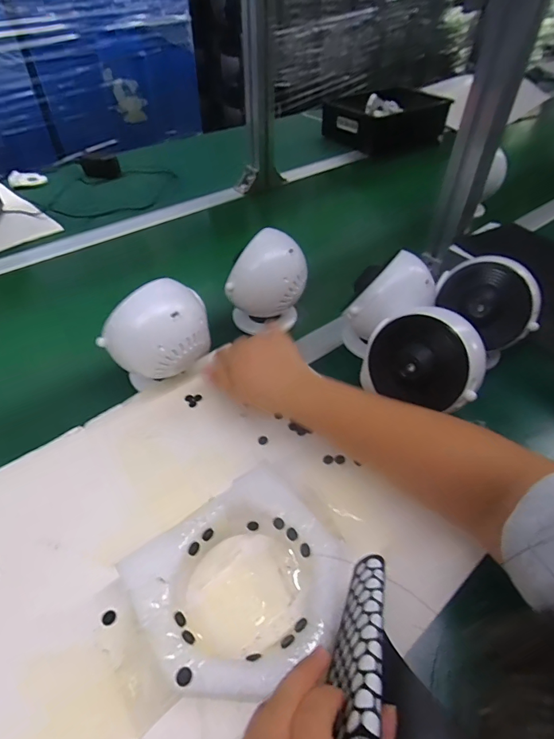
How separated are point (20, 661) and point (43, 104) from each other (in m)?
1.120

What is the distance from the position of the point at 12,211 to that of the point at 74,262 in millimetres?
398

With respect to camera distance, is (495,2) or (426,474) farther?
(495,2)

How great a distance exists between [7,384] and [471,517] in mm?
1255

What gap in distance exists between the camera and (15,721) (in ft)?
0.906

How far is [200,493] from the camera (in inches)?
15.80

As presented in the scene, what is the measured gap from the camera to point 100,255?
121.3cm

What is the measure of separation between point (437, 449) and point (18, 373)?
48.03 inches

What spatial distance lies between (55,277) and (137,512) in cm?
100.8

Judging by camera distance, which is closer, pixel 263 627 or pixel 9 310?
pixel 263 627

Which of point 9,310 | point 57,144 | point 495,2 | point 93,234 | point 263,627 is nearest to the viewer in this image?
point 263,627

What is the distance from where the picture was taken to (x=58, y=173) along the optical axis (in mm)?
917

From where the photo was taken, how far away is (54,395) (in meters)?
1.262

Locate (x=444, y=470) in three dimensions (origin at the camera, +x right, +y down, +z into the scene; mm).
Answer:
(133, 81, 334)

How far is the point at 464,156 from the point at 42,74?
3.124 ft

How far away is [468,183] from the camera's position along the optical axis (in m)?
0.544

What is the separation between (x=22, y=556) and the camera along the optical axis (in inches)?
13.86

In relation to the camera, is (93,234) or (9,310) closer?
(93,234)

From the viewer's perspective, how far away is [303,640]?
285 mm

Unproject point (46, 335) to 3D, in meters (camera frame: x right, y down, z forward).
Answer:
(-0.662, -0.098, 1.206)

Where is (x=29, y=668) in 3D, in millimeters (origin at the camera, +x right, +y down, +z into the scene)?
(-176, 212, 299)

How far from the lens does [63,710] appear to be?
28.0 cm

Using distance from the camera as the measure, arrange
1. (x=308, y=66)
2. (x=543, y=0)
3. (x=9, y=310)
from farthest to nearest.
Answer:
(x=308, y=66) → (x=9, y=310) → (x=543, y=0)
